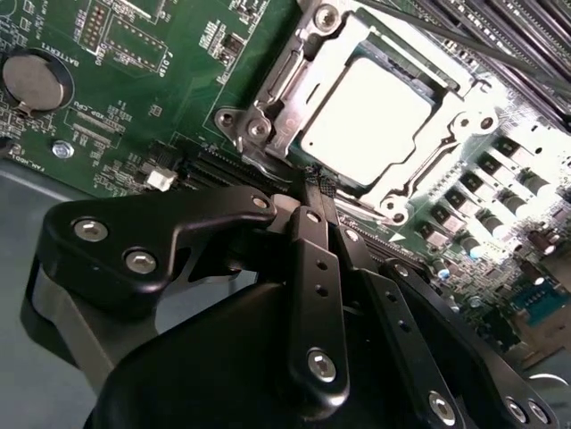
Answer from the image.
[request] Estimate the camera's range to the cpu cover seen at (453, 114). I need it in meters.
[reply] 0.139m
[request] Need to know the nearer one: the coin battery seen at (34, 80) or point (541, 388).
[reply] the coin battery seen at (34, 80)
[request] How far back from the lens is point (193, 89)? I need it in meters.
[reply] 0.136m
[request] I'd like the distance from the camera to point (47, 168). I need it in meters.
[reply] 0.151m
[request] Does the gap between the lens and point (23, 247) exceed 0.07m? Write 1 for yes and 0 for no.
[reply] 1
